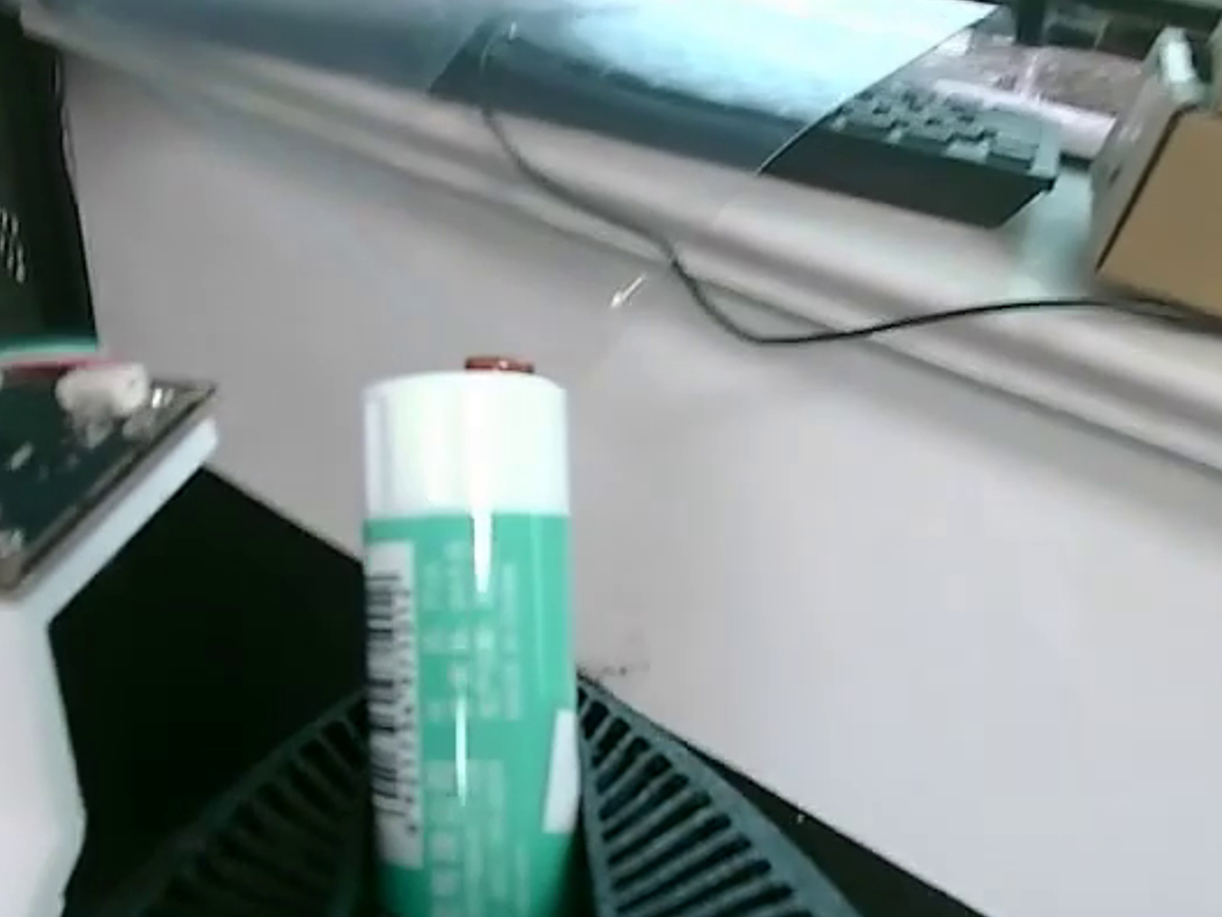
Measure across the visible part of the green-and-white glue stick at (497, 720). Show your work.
True span: about 2.1 cm
Endpoints: (370, 724), (576, 718)
Span in the image = sqrt((576 - 370)^2 + (724 - 718)^2) = 206 px
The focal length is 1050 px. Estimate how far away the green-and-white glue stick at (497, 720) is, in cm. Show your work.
Distance from the camera = focal length * true span / span in the image = 1050 * 2.1 / 206 = 10.7 cm
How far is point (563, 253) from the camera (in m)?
0.428
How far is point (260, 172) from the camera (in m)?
0.524
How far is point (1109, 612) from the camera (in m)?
0.361
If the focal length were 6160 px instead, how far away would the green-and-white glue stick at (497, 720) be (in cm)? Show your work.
Distance from the camera = focal length * true span / span in the image = 6160 * 2.1 / 206 = 62.8 cm
